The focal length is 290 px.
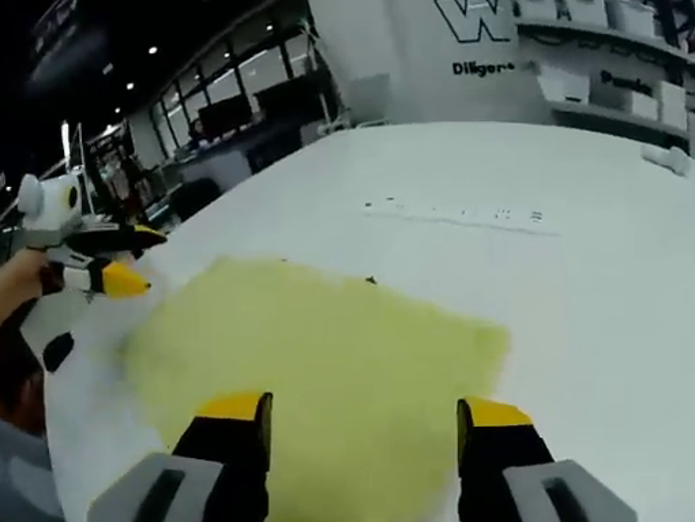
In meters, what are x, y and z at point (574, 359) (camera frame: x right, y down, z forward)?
(0.156, 0.068, 0.144)

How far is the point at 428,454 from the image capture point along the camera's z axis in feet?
0.423

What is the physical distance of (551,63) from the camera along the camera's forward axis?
4.539 feet

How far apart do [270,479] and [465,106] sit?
2.581 meters

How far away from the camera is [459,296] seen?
0.226 meters

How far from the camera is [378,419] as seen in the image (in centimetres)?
15.5

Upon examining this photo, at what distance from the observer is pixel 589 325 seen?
15.8 cm

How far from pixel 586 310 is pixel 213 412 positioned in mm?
255

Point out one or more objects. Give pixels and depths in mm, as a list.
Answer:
- garment [316, 375]: 194 mm

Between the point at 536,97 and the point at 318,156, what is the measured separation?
5.834 feet

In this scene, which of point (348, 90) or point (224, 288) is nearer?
point (224, 288)

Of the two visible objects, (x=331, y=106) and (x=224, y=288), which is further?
(x=331, y=106)

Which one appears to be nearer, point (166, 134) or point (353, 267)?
point (353, 267)

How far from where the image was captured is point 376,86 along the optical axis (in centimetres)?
183.8

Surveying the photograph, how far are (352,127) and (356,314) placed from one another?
7.467ft

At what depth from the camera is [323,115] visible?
7.699ft

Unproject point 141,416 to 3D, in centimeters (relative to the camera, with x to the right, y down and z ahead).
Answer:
(-20.0, 14.6, 19.2)

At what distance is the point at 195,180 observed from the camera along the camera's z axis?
2.369 metres
